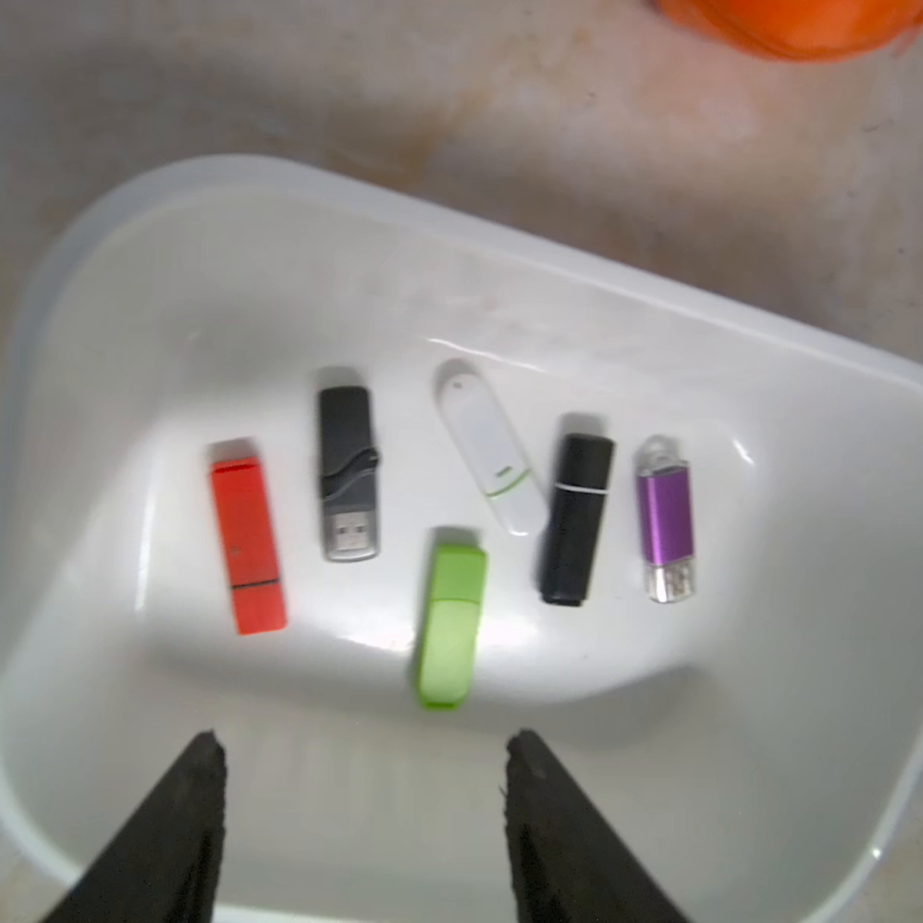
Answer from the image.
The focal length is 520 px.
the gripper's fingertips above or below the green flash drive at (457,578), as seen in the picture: Below.
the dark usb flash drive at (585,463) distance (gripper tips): 119mm.
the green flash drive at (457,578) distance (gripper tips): 90mm.
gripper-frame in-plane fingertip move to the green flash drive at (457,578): 25mm to the right, then 28mm down.
